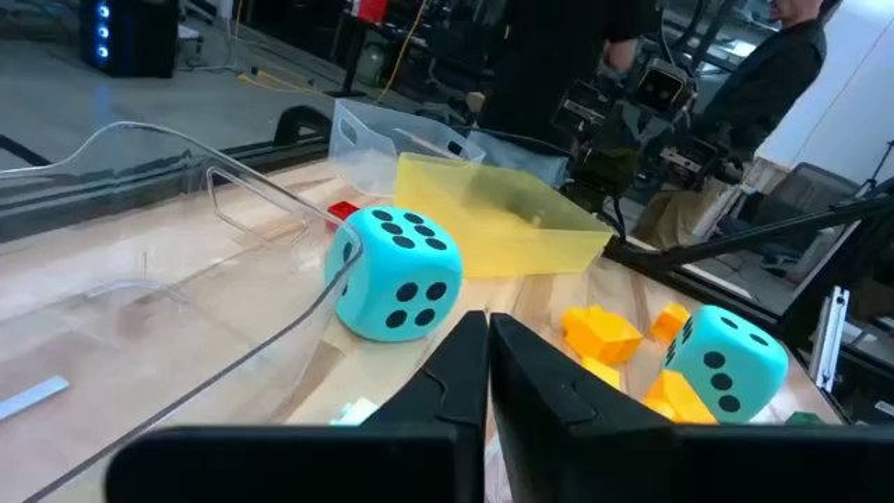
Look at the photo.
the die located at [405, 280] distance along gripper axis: 0.20m
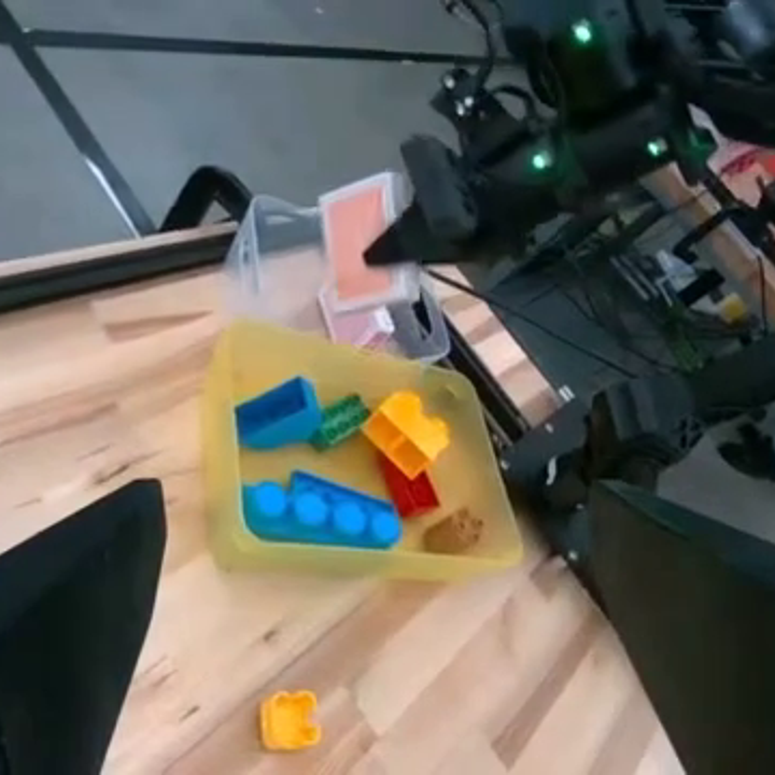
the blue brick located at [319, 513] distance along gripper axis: 0.34m
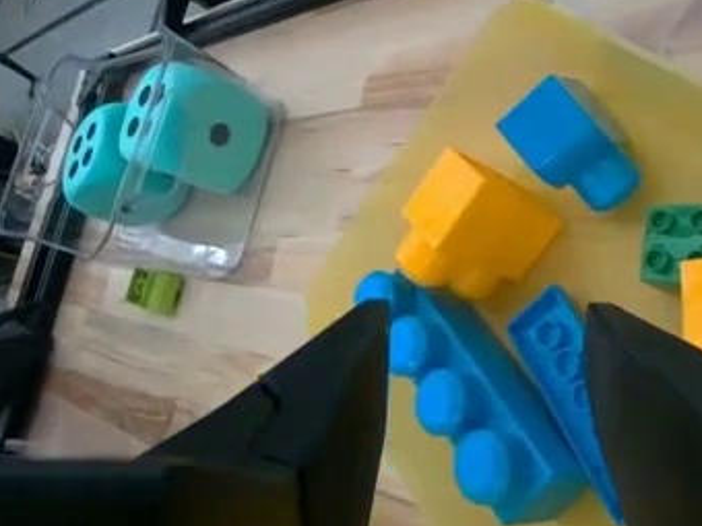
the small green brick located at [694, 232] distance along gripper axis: 0.14m
